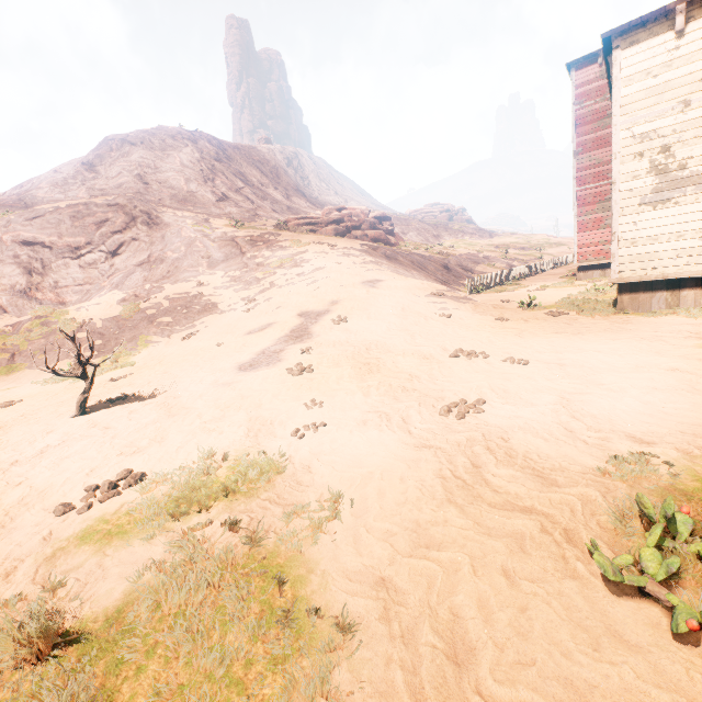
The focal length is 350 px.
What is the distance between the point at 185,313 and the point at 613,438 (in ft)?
57.0

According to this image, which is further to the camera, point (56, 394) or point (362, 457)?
point (56, 394)

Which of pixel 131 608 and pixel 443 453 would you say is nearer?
pixel 131 608

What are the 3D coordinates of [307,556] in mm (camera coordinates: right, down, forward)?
(-347, 1648, 2812)

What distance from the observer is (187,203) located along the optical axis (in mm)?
33438

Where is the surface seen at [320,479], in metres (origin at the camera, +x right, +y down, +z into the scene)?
(-0.33, 1.42, 3.88)

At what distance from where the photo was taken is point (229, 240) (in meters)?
23.8

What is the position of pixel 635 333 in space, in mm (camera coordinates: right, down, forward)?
(6449, -385, 7953)

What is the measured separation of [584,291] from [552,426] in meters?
13.4

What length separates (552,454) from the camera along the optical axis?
3719mm

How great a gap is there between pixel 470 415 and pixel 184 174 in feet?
136

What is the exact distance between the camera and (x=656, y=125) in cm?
880

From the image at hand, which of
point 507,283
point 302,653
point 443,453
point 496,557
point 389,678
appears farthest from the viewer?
point 507,283

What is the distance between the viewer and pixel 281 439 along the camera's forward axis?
504 cm

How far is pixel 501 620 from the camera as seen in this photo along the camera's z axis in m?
2.08

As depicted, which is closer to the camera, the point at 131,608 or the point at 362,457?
the point at 131,608

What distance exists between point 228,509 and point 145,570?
84 cm

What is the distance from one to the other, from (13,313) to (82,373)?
18.1 m

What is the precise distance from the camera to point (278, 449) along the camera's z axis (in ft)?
15.6

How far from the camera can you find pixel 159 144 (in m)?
39.4

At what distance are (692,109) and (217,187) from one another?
3871cm

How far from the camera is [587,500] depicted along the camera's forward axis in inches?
117

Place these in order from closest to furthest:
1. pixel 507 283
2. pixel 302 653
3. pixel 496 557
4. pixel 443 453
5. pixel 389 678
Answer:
pixel 389 678
pixel 302 653
pixel 496 557
pixel 443 453
pixel 507 283
